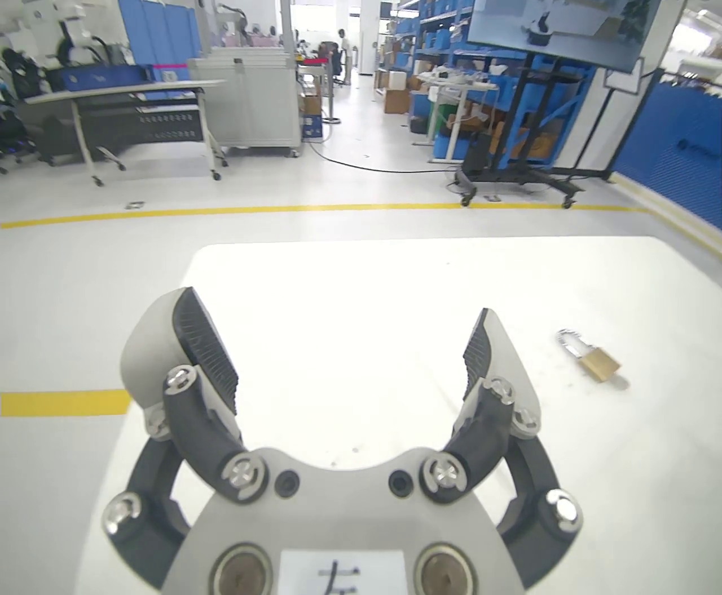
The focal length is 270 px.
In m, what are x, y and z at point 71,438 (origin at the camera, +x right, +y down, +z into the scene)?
(-0.891, 0.450, 0.789)

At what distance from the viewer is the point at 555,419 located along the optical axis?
0.907 feet

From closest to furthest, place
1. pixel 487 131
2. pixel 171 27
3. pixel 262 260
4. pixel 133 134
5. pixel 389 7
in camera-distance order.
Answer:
1. pixel 262 260
2. pixel 133 134
3. pixel 487 131
4. pixel 171 27
5. pixel 389 7

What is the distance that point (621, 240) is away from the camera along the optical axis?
21.37 inches

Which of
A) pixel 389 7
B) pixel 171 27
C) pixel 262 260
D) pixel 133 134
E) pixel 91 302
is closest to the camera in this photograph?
pixel 262 260

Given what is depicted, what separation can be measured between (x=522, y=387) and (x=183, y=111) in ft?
9.43

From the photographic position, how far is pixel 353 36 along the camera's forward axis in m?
5.67

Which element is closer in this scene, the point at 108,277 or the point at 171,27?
the point at 108,277

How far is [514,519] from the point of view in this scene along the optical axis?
2.62 inches

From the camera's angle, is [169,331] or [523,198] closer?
[169,331]

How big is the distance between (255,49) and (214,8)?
1.697ft

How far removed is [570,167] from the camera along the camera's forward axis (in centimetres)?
267.6

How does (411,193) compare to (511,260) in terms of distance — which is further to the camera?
(411,193)

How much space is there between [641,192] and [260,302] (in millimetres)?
3651

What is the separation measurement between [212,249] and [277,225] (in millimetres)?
1506

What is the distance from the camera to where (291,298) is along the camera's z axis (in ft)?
1.25

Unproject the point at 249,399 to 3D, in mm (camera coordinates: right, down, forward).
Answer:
(-106, 107, 281)

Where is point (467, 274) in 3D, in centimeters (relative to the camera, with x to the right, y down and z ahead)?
(19.0, -3.7, 43.6)

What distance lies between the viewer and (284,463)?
0.207ft

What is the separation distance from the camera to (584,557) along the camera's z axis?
19.6 centimetres

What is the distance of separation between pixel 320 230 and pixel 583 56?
86.47 inches

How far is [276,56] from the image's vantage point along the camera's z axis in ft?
7.73

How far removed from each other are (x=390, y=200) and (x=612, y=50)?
1887 millimetres
